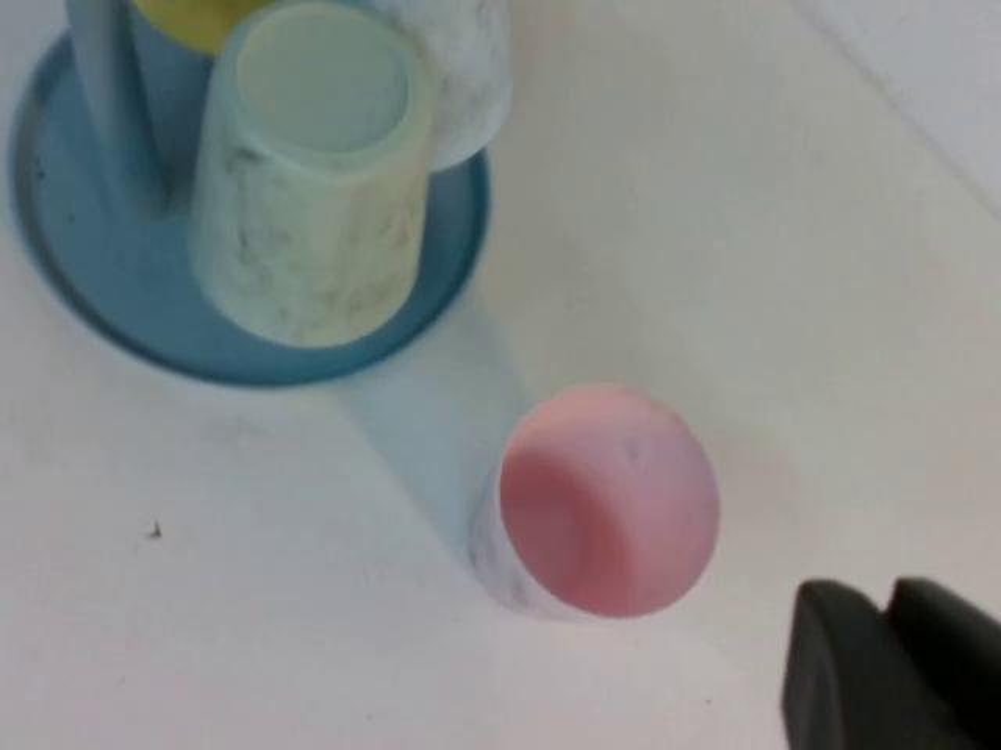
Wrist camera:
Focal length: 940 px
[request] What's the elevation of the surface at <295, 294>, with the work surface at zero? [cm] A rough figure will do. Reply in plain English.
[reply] It's 9 cm up.
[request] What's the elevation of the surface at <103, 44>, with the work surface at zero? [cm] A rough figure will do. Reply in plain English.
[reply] Its height is 10 cm.
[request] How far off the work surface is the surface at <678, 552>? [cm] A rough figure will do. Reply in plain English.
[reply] It's 7 cm up.
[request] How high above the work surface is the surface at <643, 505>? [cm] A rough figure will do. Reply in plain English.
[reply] It's 4 cm up.
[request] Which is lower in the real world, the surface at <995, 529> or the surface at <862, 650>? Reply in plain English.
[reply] The surface at <995, 529> is lower.
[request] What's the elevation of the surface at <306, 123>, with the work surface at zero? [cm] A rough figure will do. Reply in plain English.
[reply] It's 14 cm up.
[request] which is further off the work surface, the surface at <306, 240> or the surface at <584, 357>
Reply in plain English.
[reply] The surface at <306, 240> is higher.
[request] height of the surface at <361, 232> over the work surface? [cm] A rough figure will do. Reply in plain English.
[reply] Its height is 12 cm.
